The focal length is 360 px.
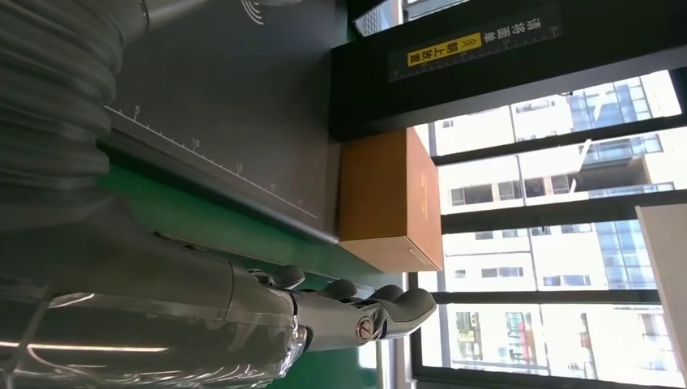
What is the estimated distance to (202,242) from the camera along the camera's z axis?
0.341 meters

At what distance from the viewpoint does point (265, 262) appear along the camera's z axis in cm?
42.1
